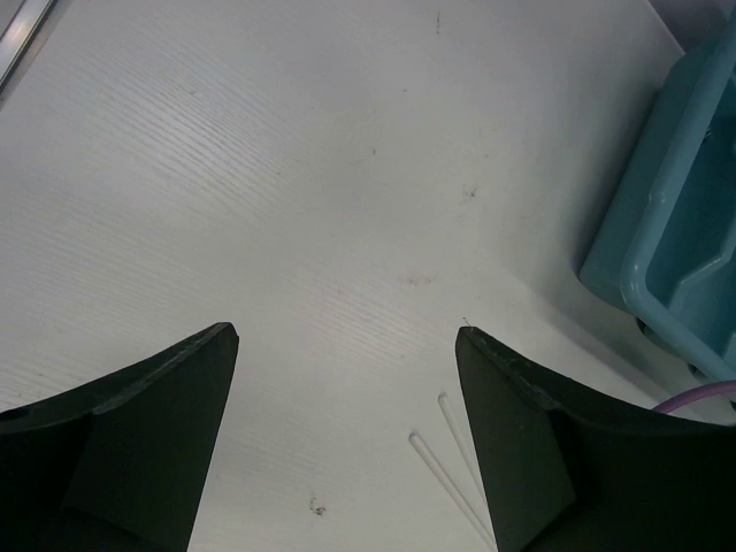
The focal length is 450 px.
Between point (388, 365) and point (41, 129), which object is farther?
point (388, 365)

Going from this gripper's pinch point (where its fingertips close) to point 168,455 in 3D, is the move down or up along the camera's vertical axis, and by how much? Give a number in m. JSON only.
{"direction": "down", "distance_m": 0.022}

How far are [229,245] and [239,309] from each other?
1.67 inches

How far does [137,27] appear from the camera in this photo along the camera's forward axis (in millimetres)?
255

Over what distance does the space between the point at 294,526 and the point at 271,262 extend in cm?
19.2

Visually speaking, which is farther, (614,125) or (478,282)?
(614,125)

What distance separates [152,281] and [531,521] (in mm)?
248

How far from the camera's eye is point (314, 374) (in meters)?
0.32

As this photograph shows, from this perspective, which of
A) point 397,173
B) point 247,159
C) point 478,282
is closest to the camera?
point 247,159

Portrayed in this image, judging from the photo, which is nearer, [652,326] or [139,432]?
[139,432]

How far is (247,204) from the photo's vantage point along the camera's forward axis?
0.955 feet

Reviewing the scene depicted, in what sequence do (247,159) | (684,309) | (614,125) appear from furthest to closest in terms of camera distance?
(684,309) → (614,125) → (247,159)

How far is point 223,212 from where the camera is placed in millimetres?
285

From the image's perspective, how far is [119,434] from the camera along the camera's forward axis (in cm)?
8.0

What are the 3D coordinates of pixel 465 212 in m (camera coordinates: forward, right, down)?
(0.367, 0.083, -0.058)

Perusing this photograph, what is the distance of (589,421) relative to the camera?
0.227 feet

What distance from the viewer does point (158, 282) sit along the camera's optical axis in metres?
0.27

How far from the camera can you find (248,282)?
0.30 meters

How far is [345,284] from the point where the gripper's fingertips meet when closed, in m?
0.18

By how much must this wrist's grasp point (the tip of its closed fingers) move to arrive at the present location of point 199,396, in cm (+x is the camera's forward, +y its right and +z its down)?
(-3.1, -3.8, 1.3)

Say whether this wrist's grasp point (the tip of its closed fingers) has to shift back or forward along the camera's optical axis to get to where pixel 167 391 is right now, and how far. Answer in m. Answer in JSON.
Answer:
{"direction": "back", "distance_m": 0.050}

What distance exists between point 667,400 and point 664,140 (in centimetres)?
30.2

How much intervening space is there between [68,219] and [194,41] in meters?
0.13

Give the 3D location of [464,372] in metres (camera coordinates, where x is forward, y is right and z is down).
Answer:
(0.145, 0.033, 0.029)

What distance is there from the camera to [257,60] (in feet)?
0.94

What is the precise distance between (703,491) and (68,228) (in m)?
0.29

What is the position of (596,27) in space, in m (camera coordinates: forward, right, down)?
(0.414, 0.217, -0.239)
